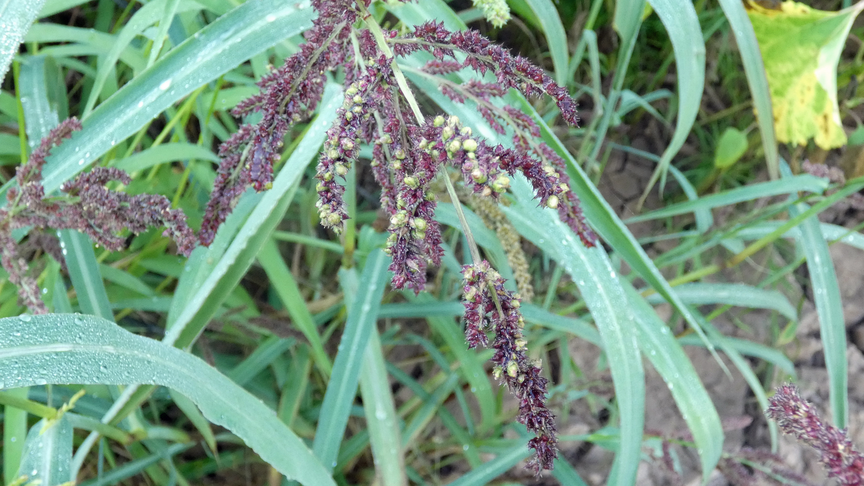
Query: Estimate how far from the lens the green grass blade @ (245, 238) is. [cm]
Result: The depth is 18.8 centimeters.
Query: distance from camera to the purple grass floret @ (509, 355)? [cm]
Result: About 12.6 centimeters.
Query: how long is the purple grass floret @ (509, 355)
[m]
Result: Maybe 0.044 meters.
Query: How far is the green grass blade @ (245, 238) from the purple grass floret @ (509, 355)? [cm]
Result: approx 9.7 centimeters
